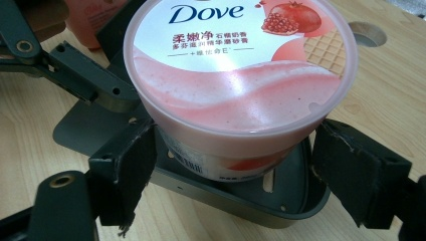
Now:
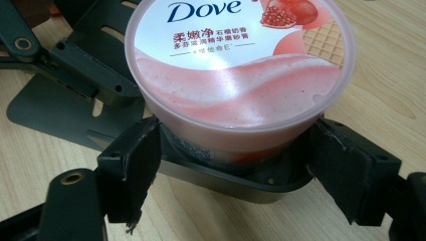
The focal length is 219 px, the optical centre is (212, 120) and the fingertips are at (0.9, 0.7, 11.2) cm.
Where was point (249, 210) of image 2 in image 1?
[264, 234]
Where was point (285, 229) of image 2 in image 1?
out of view
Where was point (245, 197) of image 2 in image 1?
[260, 221]
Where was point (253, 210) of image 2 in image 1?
[268, 234]
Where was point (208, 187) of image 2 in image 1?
[228, 211]
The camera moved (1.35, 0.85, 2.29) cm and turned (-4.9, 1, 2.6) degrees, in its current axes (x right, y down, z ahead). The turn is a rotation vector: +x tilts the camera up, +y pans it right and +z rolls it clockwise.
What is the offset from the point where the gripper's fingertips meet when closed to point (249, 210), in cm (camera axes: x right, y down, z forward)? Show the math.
Match in image 1: (264, 234)
Lens distortion: small
With the camera's turn undone = (264, 234) rotated by (4.9, -1, -2.6) degrees = (263, 209)
Disparity in x = 263 - 249 = 14 px
Pixels from centre = 263 - 212 = 51 px
Depth = (focal length · move right - pixels from centre · move ahead) / disparity = (219 · 1.35 - 51 · 2.29) / 14 = (295.65 - 116.79) / 14 = 178.86 / 14 = 12.8 cm
Right of the camera = (x - centre x) · depth / focal length = (249 - 212) · 12.8 / 219 = 2.2 cm
Down from the camera = (y - centre y) · depth / focal length = (210 - 120) · 12.8 / 219 = 5.3 cm
Offset = (right, down, depth) - fingertips = (2.2, 5.3, 12.8) - (0.9, 0.7, 11.2) = (1.3, 4.6, 1.6) cm
If I closed now, would that point be between the fingertips? no
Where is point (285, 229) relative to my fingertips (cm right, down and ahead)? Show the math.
Match in image 1: out of view, so can't triangulate
Depth ≈ 12.7 cm
Right of the camera = (x - centre x) · depth / focal length = (285 - 212) · 12.7 / 219 = 4.2 cm
Down from the camera = (y - centre y) · depth / focal length = (229 - 120) · 12.7 / 219 = 6.3 cm
Offset = (right, down, depth) - fingertips = (4.2, 6.3, 12.7) - (0.9, 0.7, 11.2) = (3.3, 5.6, 1.5) cm
If I closed now, would that point be between the fingertips? no
